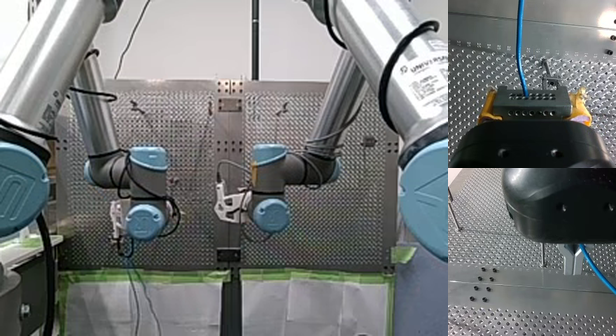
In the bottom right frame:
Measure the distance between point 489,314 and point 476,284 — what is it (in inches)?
3.72

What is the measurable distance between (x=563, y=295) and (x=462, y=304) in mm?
241

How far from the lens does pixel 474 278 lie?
0.574 meters

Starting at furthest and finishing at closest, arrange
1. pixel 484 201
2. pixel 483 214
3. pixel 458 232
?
1. pixel 484 201
2. pixel 483 214
3. pixel 458 232

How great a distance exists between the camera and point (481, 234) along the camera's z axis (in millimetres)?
693

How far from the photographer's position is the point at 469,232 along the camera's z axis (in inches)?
27.61

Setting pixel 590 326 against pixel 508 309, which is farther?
pixel 508 309

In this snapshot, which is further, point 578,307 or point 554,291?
point 554,291

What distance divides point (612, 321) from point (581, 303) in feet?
0.265

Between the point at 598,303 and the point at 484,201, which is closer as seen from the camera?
the point at 598,303

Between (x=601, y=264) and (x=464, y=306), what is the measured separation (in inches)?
14.55

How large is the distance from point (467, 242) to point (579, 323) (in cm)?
40.7

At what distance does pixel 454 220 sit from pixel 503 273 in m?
0.243

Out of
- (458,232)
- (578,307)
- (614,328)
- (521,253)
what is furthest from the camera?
(458,232)

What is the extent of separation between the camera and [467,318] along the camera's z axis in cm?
49.7

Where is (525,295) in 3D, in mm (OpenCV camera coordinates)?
(-16, 108, 528)

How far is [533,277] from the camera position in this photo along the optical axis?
564 millimetres

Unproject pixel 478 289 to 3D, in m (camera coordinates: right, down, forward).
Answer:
(-0.133, 0.094, 0.549)

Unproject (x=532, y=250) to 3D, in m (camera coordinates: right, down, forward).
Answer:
(0.001, -0.003, 0.633)

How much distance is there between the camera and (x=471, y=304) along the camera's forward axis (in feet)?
1.712

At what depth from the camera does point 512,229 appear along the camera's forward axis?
2.308ft

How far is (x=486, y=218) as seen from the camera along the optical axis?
29.49 inches

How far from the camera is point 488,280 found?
22.32 inches
